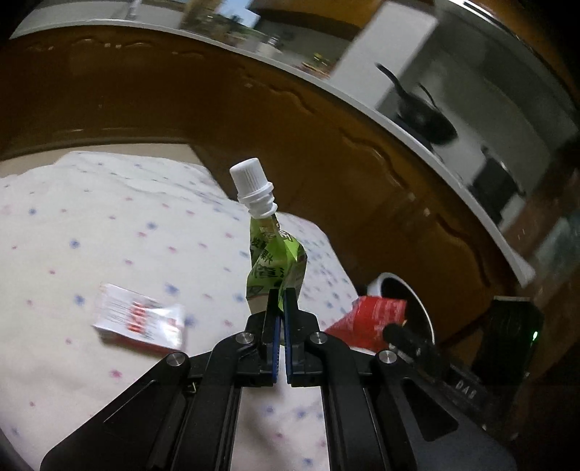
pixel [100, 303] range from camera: 5.7 in.
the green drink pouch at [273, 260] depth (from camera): 4.5 in.
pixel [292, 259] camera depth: 4.6 in.
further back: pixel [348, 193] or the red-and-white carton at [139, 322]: Pixel [348, 193].
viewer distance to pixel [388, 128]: 23.6 in.
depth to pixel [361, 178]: 28.5 in.
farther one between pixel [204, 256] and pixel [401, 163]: Pixel [401, 163].
